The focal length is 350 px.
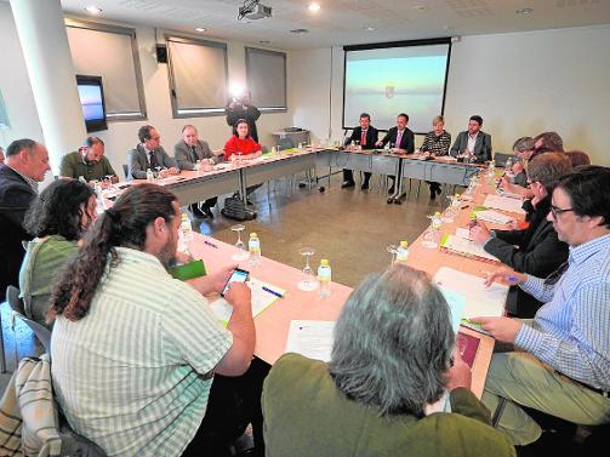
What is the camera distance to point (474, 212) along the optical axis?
294 cm

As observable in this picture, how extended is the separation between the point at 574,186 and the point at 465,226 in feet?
4.35

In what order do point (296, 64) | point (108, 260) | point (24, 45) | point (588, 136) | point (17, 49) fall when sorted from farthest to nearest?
point (296, 64), point (588, 136), point (17, 49), point (24, 45), point (108, 260)

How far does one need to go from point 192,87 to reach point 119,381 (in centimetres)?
735

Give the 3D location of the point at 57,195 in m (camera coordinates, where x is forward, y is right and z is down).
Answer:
(1.59, -1.11, -0.15)

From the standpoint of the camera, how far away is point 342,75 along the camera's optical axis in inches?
342

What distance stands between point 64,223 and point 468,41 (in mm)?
7662

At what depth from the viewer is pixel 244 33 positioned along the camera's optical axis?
6.68 m

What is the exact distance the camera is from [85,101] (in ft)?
18.0

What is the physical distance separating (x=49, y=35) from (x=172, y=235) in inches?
158

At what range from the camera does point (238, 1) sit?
14.2 feet

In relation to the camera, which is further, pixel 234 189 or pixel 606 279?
pixel 234 189

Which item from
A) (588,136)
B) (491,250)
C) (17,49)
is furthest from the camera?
(588,136)

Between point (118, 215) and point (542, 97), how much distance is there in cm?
760

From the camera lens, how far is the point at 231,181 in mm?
4736

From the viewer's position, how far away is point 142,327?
0.96 metres

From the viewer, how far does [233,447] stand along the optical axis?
5.79ft

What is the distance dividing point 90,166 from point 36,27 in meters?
1.51

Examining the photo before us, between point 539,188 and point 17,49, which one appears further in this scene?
point 17,49

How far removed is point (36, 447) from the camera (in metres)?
0.88

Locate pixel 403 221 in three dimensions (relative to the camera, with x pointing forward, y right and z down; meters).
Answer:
(4.89, 1.39, -0.10)

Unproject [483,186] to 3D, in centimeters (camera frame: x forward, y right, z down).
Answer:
(390, 201, -48)

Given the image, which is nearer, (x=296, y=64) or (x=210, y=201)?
(x=210, y=201)
